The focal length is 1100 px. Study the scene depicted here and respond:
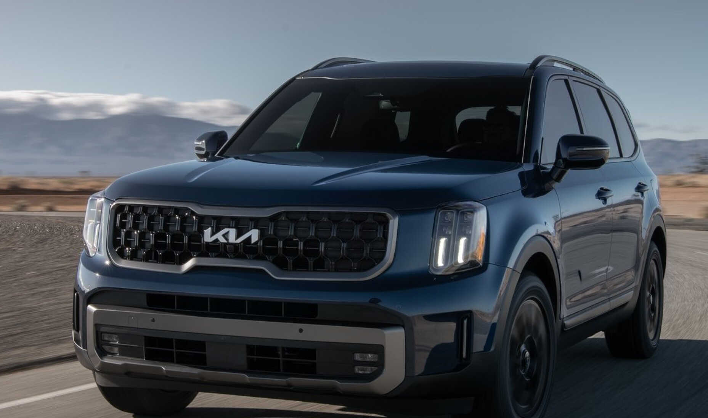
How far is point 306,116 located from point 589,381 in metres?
2.45

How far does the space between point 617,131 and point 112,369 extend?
4247mm

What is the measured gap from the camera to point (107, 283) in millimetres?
4970

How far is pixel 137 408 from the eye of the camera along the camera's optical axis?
18.7 feet

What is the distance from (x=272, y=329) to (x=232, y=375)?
0.95 ft

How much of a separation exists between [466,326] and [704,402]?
229cm

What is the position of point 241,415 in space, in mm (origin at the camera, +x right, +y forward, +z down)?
(-591, 5798, 1084)

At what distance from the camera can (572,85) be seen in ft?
22.8

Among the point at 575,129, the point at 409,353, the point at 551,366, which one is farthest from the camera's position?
the point at 575,129

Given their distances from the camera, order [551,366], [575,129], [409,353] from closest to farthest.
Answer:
[409,353] → [551,366] → [575,129]

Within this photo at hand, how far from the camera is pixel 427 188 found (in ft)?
15.6

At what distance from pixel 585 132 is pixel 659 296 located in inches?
75.9

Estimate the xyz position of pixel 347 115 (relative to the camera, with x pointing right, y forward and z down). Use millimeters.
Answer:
(-35, 6477, -548)

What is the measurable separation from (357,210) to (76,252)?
42.8 ft

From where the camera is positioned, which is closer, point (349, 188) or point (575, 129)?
point (349, 188)

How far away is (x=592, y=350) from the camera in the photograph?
27.3 ft

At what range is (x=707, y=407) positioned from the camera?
20.0ft

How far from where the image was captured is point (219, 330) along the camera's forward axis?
466cm

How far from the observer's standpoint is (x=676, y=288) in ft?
41.1

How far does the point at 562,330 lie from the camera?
5825 millimetres

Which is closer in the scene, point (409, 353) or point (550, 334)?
point (409, 353)

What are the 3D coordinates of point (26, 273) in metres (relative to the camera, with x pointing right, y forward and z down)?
(-3.98, 13.58, 0.79)
